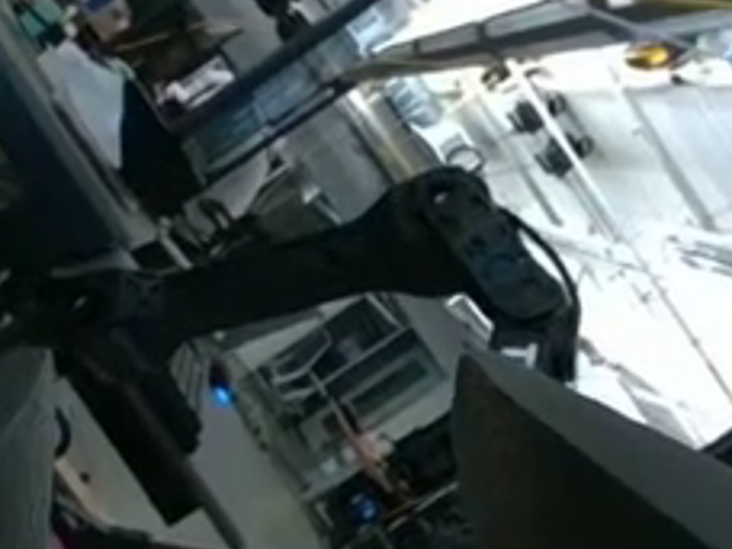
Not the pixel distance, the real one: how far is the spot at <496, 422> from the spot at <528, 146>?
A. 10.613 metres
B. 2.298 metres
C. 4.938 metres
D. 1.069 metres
C. 4.938 metres
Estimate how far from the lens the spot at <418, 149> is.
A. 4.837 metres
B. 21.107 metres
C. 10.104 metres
A. 4.837 metres
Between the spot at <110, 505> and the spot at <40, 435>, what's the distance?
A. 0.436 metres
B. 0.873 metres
B. 0.873 metres
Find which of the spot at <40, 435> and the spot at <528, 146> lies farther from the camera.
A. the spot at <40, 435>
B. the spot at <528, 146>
B. the spot at <528, 146>
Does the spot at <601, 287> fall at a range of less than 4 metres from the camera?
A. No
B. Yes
A. No
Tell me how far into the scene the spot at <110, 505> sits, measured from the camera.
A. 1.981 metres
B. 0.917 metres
B. 0.917 metres
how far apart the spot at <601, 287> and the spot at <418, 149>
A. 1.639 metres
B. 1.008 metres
B. 1.008 metres
